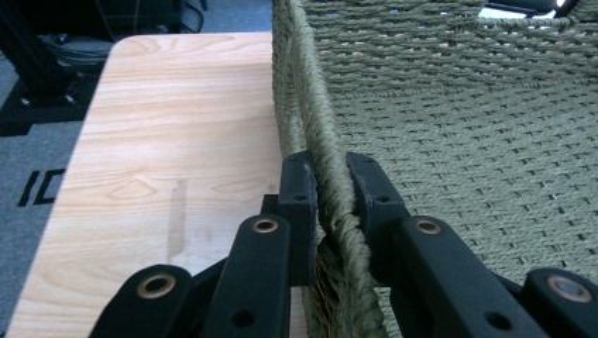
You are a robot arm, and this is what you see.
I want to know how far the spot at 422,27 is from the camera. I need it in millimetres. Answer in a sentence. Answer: The z-distance from the camera to the spot at 422,27 is 230 mm.
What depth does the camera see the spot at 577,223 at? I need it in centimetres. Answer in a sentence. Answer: The spot at 577,223 is at a depth of 20 cm.
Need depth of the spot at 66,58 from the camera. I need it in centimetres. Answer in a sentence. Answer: The spot at 66,58 has a depth from the camera of 111 cm.
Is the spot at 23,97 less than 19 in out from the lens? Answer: no
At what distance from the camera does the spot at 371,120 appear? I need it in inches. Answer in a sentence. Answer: From the lens, the spot at 371,120 is about 10 in away.
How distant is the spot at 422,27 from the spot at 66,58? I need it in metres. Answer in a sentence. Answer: The actual distance between the spot at 66,58 and the spot at 422,27 is close to 1.32 m.
